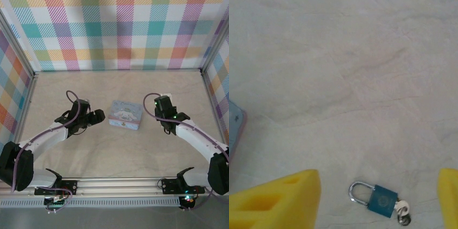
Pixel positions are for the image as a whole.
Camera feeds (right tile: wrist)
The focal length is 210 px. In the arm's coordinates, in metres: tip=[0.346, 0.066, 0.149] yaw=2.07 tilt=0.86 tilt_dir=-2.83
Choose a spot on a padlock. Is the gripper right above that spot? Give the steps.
Padlock: pixel (373, 197)
Going straight down, the gripper lands at: (350, 183)
Gap right in the picture ≈ 0.022 m
Gap up in the picture ≈ -0.013 m
Picture right, in the arm's axes = (cos(yaw), sin(yaw)) = (cos(2.07), sin(2.07)) = (-0.479, 0.878)
Picture up, in the arm's axes = (-sin(yaw), cos(yaw)) = (-0.878, -0.479)
Move = gap right × picture right + gap up × picture up = 0.022 × (-0.479, 0.878) + (-0.013) × (-0.878, -0.479) = (0.001, 0.026) m
Target = tip + move = (0.346, 0.066) + (0.001, 0.026) = (0.347, 0.092) m
Distance to move = √(0.001² + 0.026²) = 0.026 m
Lined up (within 0.02 m)? 0.026 ≥ 0.02, so no
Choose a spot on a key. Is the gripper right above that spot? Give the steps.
Key: pixel (400, 206)
Going straight down, the gripper lands at: (350, 183)
Gap right in the picture ≈ 0.052 m
Gap up in the picture ≈ -0.023 m
Picture right, in the arm's axes = (cos(yaw), sin(yaw)) = (cos(2.07), sin(2.07)) = (-0.479, 0.878)
Picture up, in the arm's axes = (-sin(yaw), cos(yaw)) = (-0.878, -0.479)
Move = gap right × picture right + gap up × picture up = 0.052 × (-0.479, 0.878) + (-0.023) × (-0.878, -0.479) = (-0.005, 0.057) m
Target = tip + move = (0.346, 0.066) + (-0.005, 0.057) = (0.341, 0.123) m
Distance to move = √((-0.005)² + 0.057²) = 0.057 m
Lined up (within 0.02 m)? 0.057 ≥ 0.02, so no
